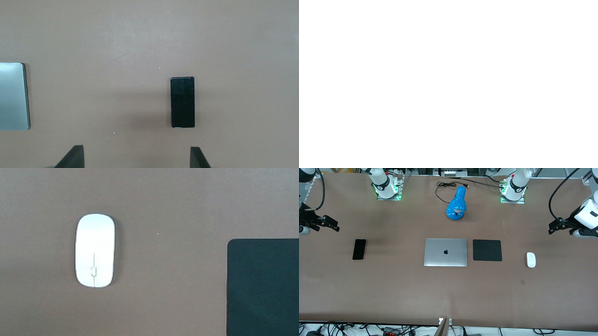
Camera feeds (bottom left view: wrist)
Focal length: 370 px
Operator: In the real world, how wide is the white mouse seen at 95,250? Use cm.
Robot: 6.1 cm
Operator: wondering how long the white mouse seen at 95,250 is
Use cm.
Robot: 11.3 cm
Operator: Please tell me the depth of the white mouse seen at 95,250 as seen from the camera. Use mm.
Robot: 563 mm
